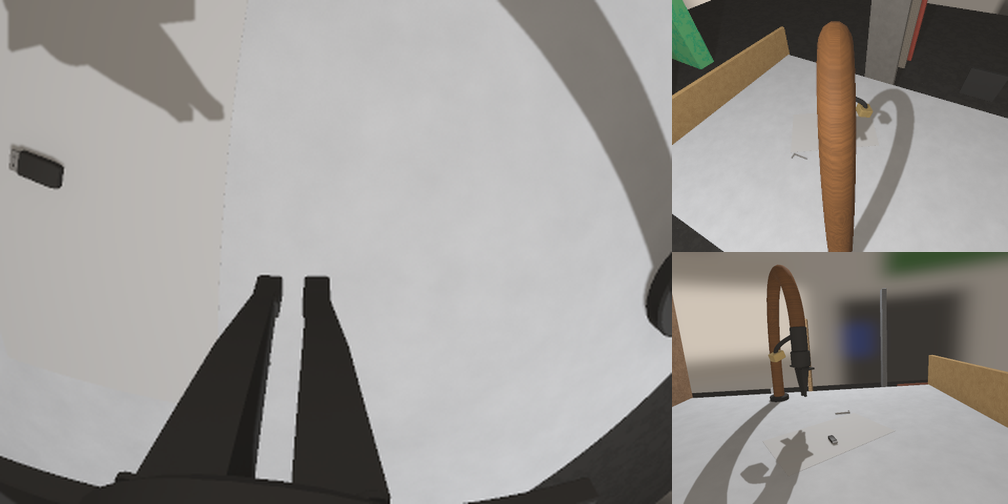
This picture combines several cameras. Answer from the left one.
**Question:** In the tool frame, what's the up-or-down component of the offset to the plug from the tool axis?
a: 3.2 cm up
b: 3.2 cm down
**Answer:** a

**Question:** Looking down from my wrist, is the plug off to my left?
a: Yes
b: No
**Answer:** a

**Question:** how much further forward from the gripper tips to the plug
a: 8.5 cm
b: 17.9 cm
c: 37.7 cm
**Answer:** a

